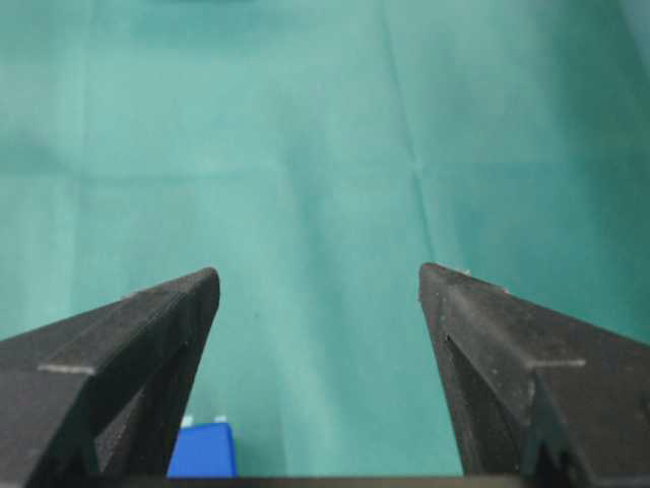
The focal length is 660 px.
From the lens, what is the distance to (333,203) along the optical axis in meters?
0.458

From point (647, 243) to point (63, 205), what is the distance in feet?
1.322

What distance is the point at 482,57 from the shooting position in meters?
0.522

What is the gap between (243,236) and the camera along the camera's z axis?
441 millimetres

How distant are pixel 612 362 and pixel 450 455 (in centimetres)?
32.4

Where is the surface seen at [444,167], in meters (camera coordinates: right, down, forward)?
(0.090, -0.063, 0.478)

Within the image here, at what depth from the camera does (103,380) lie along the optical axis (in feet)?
0.308

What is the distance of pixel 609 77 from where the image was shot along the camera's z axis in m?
0.527

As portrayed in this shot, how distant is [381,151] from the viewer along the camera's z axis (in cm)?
47.8

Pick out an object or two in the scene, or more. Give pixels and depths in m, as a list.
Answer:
- block [201, 449]: 0.343 m

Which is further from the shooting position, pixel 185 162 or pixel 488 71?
pixel 488 71

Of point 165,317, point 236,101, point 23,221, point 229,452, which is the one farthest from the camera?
point 236,101

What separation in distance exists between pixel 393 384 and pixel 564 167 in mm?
212

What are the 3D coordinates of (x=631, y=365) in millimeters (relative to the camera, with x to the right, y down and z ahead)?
(41, 15, 88)

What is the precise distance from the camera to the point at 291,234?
445 mm

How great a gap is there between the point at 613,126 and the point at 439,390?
0.257 m

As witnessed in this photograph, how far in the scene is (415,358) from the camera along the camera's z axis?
1.367 feet

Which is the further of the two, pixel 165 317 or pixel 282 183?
pixel 282 183
